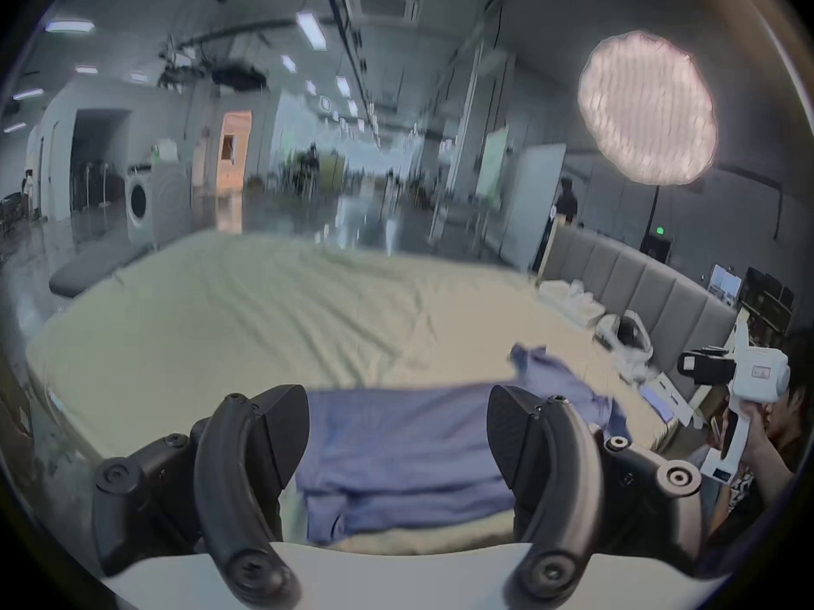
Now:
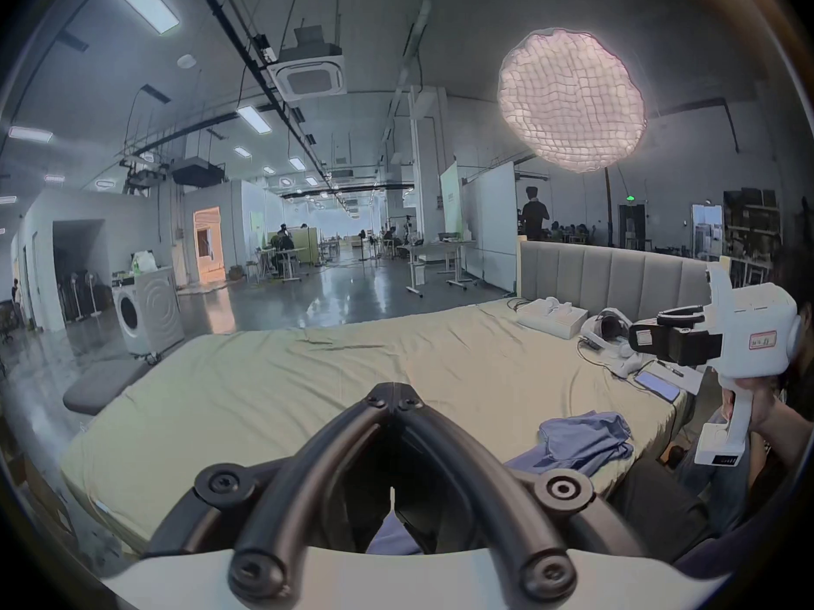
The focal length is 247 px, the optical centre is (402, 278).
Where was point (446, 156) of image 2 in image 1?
[497, 121]
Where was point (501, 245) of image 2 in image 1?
[527, 224]
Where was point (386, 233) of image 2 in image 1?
[414, 180]
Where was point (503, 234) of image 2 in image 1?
[533, 214]
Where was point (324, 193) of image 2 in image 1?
[361, 123]
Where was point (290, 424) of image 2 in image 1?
[296, 335]
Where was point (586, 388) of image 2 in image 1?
[597, 380]
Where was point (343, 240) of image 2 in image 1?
[367, 176]
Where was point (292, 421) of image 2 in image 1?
[299, 332]
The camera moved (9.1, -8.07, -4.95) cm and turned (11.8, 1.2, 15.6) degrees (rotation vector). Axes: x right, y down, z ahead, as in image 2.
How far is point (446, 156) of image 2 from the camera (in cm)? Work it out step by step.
Same point in image 1: (497, 121)
Lens distortion: too large to triangulate
Depth by eye ≈ 614.0 cm
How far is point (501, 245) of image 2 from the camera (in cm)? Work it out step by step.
Same point in image 1: (527, 224)
Lens distortion: too large to triangulate
Depth by eye ≈ 334.2 cm
